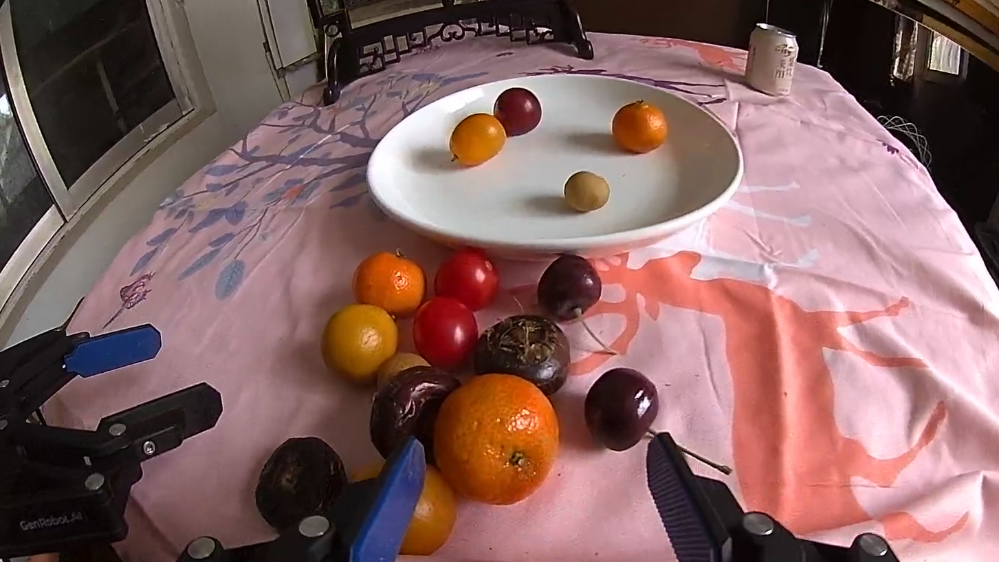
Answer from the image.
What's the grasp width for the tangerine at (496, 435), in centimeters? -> I'd say 4.1 cm.
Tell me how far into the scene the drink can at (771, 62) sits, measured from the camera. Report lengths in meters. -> I'd estimate 0.381 m.
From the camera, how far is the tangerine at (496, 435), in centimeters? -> Somewhere near 13.1 cm.
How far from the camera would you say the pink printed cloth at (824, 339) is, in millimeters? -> The camera is 181 mm from the pink printed cloth at (824, 339).
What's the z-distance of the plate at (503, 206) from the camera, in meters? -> Close to 0.256 m.
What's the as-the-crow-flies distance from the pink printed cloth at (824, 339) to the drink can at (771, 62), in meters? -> That's roughly 0.414 m.
